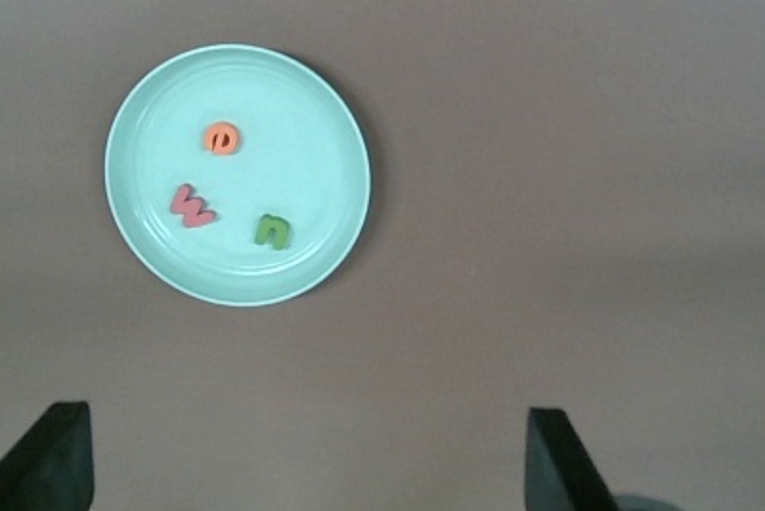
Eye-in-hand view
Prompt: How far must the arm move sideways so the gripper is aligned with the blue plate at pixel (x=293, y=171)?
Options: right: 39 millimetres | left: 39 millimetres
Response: left: 39 millimetres

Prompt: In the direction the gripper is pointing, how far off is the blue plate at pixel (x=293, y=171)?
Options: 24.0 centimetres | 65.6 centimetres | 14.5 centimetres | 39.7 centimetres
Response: 39.7 centimetres

